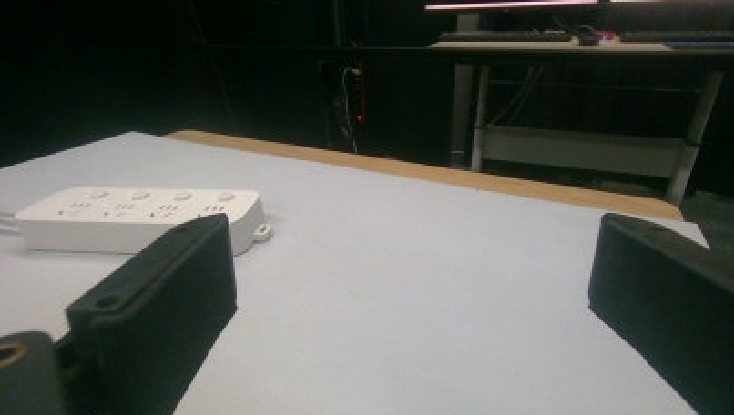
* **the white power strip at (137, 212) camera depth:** 0.341m.
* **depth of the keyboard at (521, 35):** 1.419m.
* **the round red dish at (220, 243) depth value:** Round red dish not found.
